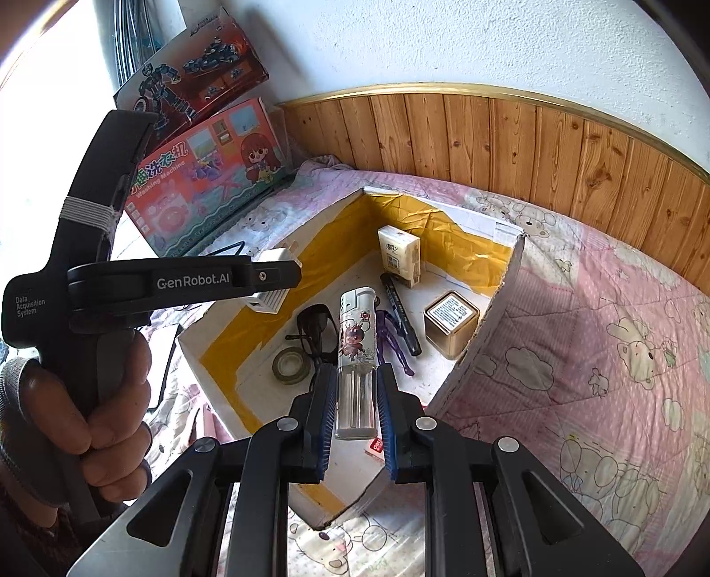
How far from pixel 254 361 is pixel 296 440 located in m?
0.281

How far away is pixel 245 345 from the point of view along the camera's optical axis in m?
0.311

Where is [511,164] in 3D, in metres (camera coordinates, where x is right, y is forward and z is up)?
(0.303, 0.417, 0.264)

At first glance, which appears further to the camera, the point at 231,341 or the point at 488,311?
the point at 231,341

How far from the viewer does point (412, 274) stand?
0.355 metres

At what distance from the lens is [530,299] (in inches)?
12.31

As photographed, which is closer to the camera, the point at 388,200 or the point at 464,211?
the point at 464,211

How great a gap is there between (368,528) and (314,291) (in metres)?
0.293

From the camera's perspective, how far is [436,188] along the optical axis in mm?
520

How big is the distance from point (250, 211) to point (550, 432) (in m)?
0.742

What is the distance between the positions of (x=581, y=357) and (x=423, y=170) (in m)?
0.507

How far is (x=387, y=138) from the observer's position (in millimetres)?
558

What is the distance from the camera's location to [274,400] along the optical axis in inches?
11.87

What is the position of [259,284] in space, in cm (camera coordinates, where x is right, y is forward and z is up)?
(-5.6, 15.4, 1.0)

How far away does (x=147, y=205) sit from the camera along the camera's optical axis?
513 millimetres

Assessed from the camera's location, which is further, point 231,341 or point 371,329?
point 231,341

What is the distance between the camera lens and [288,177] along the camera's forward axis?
768 mm

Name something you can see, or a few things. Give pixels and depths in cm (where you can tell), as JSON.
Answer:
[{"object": "clear lighter", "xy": [356, 351]}, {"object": "black pen", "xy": [400, 318], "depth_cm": 32.8}]
